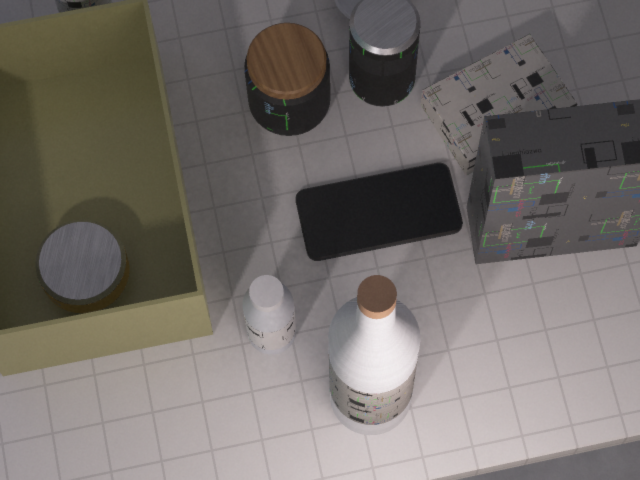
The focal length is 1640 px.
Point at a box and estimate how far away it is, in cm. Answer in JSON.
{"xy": [556, 182], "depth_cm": 139.0}
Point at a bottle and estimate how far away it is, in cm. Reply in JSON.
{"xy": [373, 358], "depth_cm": 131.7}
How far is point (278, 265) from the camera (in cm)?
157.2
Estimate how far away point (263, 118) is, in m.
1.592
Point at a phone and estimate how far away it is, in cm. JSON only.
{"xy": [378, 211], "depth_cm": 158.1}
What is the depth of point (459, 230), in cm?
157.7
